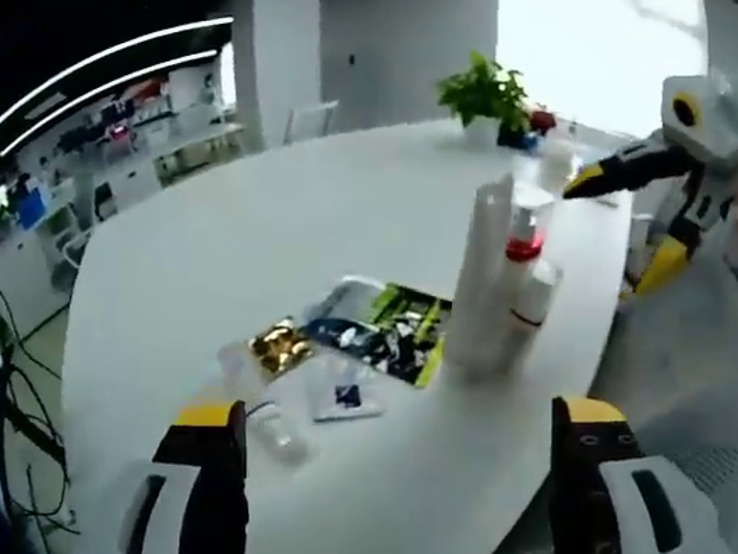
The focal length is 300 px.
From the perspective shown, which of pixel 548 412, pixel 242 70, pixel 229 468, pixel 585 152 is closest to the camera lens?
pixel 229 468

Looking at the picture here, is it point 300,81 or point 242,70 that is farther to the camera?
point 300,81

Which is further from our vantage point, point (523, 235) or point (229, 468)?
point (523, 235)

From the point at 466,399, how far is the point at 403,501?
10.8 centimetres

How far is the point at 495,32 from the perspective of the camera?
1.571 metres

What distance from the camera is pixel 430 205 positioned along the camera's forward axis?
0.552 m

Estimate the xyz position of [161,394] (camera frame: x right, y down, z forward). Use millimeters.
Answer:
(-225, 124, 241)

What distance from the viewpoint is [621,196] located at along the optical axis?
66.6 centimetres

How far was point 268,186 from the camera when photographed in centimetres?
68.5

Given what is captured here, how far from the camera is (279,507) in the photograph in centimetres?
16.7

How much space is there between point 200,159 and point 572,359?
4.596 meters

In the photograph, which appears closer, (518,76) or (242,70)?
(518,76)

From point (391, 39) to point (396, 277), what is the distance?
2.861 meters

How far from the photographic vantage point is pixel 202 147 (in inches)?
136.13

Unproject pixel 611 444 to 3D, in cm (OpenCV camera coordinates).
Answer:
(7.4, 5.3, 5.7)

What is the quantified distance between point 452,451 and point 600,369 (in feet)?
0.646

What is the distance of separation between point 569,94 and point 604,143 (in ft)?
1.469

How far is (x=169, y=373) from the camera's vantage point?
0.263 meters

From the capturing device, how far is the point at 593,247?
1.402 feet

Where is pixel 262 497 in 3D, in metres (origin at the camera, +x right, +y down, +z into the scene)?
(-0.086, 0.171, 0.172)

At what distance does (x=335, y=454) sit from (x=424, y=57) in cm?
286.2

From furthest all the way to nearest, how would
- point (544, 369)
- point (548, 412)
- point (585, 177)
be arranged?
point (544, 369), point (548, 412), point (585, 177)

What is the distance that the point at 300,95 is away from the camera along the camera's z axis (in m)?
2.362
